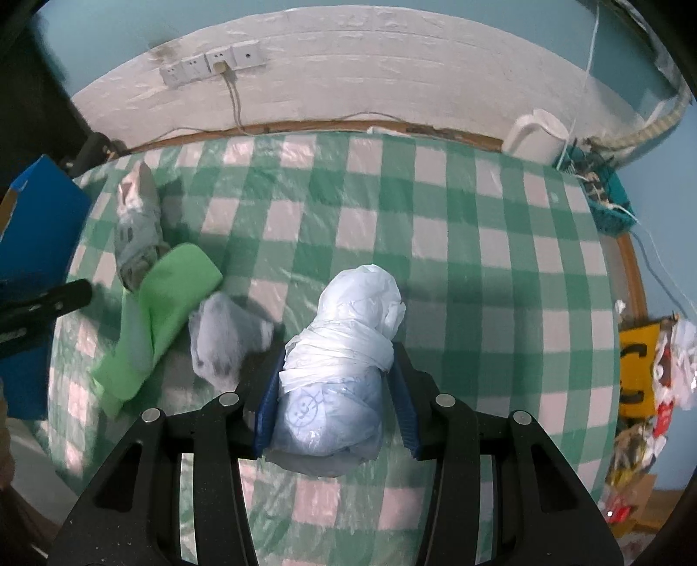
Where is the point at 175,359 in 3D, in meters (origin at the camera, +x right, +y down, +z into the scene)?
(-0.130, 0.063, 0.181)

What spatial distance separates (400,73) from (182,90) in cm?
66.5

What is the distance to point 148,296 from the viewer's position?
16.8 cm

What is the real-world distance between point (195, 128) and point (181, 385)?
0.935 meters

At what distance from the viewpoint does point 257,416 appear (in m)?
0.069

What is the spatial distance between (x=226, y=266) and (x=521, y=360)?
25.1 cm

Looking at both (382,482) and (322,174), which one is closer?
(382,482)

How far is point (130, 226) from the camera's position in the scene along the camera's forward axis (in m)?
0.160

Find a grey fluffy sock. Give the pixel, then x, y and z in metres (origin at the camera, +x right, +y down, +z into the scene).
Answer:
[226, 344], at (-0.066, 0.038, 0.149)

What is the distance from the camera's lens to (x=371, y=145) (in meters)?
0.222

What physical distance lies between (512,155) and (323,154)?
654mm

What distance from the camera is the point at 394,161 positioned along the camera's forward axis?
0.725 ft

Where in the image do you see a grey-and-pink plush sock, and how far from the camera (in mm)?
(135, 227), 162 mm

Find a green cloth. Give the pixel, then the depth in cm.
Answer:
(160,305), 17.6 cm

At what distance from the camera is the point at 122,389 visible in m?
0.154

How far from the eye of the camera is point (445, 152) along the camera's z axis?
0.218 m

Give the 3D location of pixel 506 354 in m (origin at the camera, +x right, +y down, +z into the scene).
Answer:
(0.132, 0.057, 0.174)

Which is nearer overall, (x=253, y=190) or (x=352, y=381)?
(x=352, y=381)

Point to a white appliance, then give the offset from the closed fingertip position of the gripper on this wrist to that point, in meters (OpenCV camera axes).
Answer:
(536,135), offset (0.512, -0.412, 0.344)

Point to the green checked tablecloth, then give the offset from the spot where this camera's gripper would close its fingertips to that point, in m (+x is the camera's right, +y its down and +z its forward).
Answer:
[479,270], offset (0.115, -0.046, 0.069)

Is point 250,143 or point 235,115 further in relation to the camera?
point 235,115

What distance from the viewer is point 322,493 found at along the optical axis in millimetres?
143
